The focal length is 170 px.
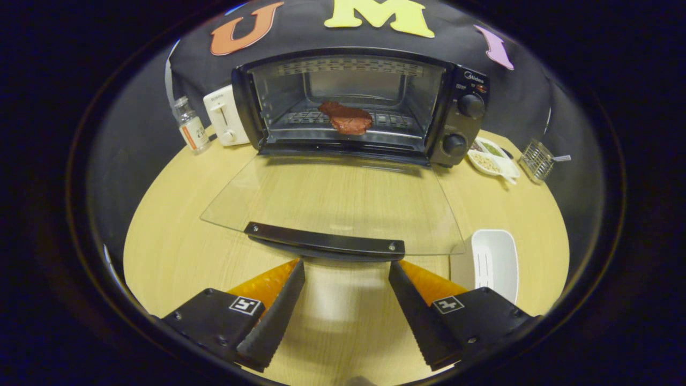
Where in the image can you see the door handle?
[325, 240]

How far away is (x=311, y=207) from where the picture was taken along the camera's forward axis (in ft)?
0.681

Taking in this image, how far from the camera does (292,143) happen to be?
0.249 meters

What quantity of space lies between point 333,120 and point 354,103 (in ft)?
0.653

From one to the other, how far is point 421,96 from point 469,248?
0.274 meters

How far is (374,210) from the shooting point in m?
0.204

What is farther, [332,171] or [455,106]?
[332,171]

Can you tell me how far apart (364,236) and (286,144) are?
0.196 meters

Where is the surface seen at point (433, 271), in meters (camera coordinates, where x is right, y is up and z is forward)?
(0.087, -0.088, 0.143)

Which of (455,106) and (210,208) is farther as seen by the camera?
(210,208)

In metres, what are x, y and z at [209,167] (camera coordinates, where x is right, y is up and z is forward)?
(-0.303, 0.071, 0.282)

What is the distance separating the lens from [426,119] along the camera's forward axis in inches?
8.46

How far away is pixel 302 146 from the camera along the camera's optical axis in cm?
25.2

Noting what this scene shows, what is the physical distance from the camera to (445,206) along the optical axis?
207 millimetres

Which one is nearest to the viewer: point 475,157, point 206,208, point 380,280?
point 380,280

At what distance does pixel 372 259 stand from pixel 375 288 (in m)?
0.038

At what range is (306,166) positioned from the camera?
270 mm

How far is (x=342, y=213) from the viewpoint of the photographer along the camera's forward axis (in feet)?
0.658

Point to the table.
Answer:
(176, 240)
